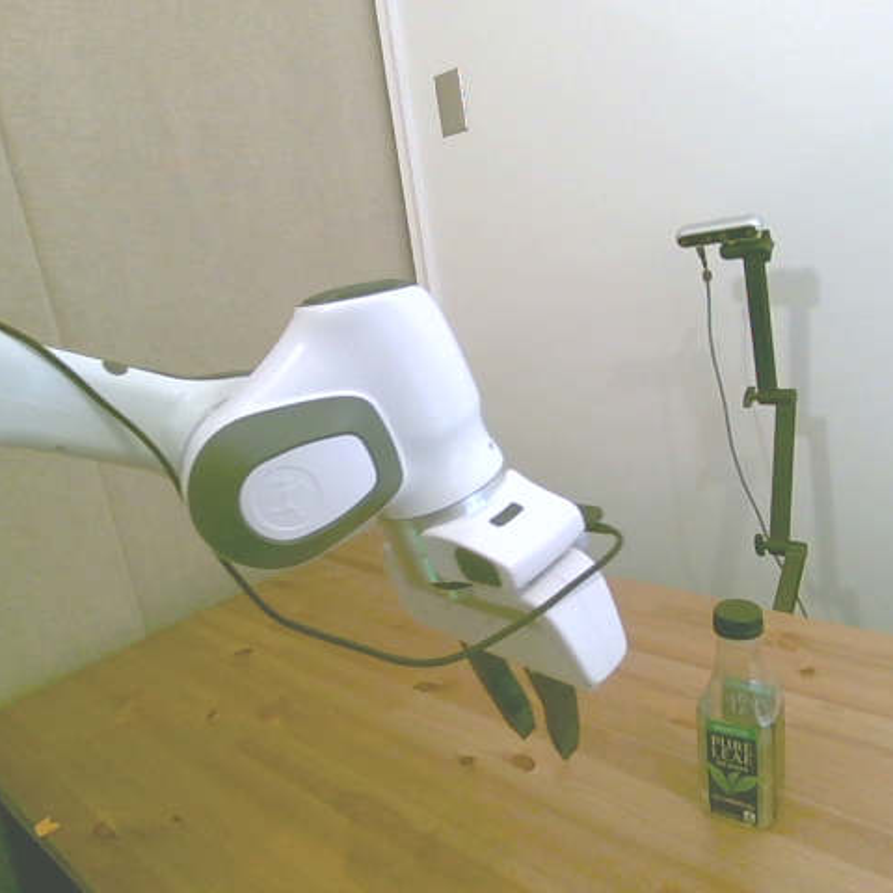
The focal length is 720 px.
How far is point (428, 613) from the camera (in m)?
0.526
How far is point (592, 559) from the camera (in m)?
0.416
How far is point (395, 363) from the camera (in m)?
0.387
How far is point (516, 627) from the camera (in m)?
0.441
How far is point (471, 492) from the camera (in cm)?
42.2
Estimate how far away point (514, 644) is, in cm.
45.3
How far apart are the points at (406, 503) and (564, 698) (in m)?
0.177
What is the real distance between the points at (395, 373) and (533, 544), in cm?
11.9
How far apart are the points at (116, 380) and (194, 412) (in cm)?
4.8
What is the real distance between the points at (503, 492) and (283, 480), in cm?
13.3
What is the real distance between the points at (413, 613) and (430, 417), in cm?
20.6
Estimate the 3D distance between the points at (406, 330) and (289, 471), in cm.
9.7
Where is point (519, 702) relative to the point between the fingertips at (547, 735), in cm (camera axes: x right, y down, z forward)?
-2.0, -2.0, 1.3
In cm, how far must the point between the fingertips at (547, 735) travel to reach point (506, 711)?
3.4
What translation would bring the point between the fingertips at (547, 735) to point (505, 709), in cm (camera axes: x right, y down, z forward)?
-3.1, -1.8, 0.4
